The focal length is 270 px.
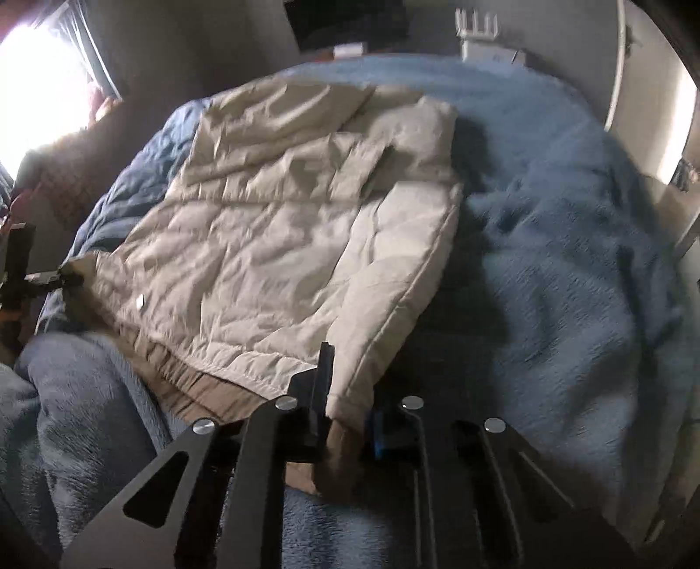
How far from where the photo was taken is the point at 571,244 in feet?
0.544

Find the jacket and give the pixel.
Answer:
(284, 245)

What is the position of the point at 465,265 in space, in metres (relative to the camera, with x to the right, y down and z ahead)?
(0.097, -0.017, 0.209)

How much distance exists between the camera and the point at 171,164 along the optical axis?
0.555 m

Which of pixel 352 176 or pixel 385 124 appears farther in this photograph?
pixel 385 124

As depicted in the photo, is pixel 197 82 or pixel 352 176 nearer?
pixel 352 176

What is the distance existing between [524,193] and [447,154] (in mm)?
141

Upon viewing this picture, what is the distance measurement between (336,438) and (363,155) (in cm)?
31.6

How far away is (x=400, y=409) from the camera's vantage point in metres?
0.074

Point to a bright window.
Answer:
(39,88)

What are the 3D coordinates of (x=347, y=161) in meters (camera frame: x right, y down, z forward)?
(-0.001, -0.157, 0.316)

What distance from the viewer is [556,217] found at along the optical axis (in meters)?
0.187

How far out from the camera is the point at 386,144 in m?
0.306

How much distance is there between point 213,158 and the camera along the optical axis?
38.2 centimetres

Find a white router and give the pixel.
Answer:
(477, 26)

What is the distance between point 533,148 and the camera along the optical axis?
302mm

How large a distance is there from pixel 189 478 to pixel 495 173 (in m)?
0.423

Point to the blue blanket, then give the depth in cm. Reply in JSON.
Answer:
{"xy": [568, 262], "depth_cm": 15.6}

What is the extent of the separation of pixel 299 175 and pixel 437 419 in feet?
1.059

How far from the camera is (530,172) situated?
284mm
